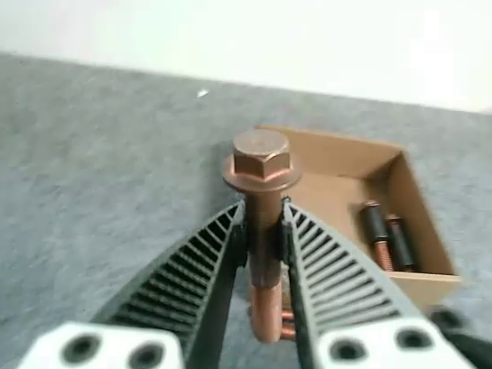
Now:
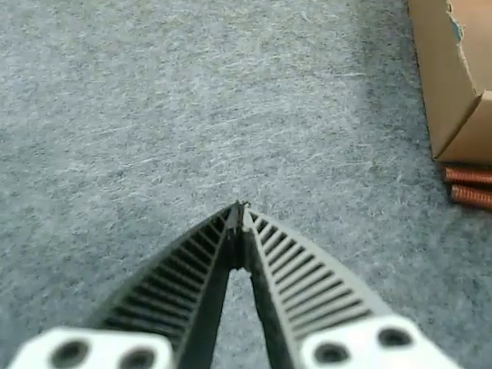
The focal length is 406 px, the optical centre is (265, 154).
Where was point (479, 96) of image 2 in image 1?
hidden
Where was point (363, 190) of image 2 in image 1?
hidden
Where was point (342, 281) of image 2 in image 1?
on the gripper
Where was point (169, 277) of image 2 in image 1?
on the gripper
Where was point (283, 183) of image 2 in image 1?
hidden
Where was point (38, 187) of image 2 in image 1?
out of view
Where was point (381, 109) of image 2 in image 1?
hidden
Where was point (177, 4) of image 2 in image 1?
[70, 170]
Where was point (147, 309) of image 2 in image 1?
on the gripper
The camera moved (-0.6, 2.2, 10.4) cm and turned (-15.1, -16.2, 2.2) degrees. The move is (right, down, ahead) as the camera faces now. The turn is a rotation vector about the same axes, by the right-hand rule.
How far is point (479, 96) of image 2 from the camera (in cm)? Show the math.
Match in image 1: hidden, so can't triangulate
Depth by eye ≈ 16.7 cm
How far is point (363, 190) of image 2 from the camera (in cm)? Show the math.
Match in image 1: hidden, so can't triangulate
Depth by eye ≈ 20.2 cm
